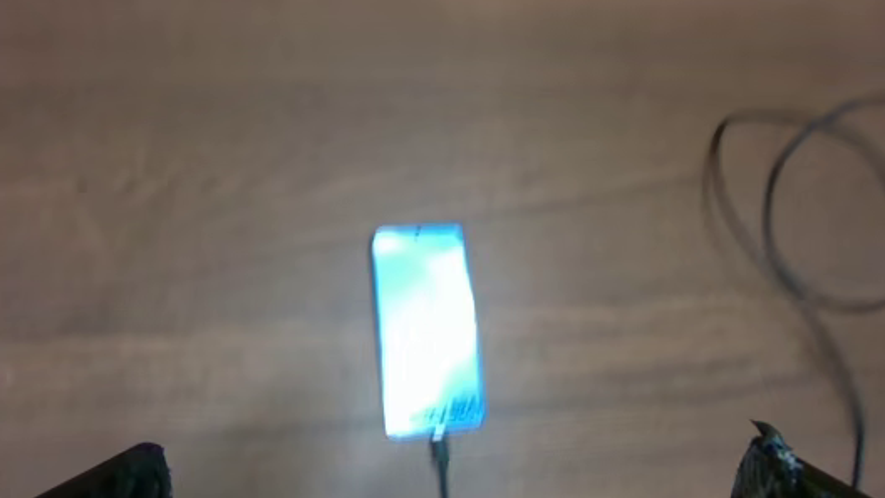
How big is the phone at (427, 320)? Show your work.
Physical size ~ 16.4 cm
Endpoints: (420, 225), (436, 436)
Size in pixels = sqrt((436 - 420)**2 + (436 - 225)**2) = 212 px
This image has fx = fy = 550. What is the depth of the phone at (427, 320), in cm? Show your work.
Distance from the camera = focal length * physical size / size in pixels = 550 * 16.4 / 212 = 42.5 cm
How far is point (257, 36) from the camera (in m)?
0.47
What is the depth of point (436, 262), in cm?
43.5
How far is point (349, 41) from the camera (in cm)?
48.3
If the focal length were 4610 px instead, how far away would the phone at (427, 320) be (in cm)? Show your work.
Distance from the camera = focal length * physical size / size in pixels = 4610 * 16.4 / 212 = 356.6 cm
